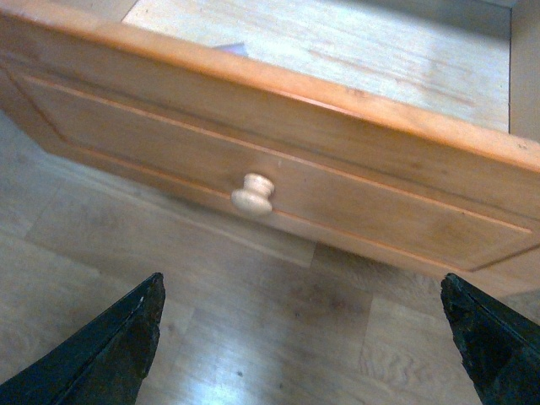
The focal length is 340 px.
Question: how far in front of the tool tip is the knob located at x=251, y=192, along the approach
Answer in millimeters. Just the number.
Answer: 92

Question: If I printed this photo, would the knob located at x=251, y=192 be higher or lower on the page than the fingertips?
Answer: higher

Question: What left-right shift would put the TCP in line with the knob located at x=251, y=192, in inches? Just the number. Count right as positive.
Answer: -0.7

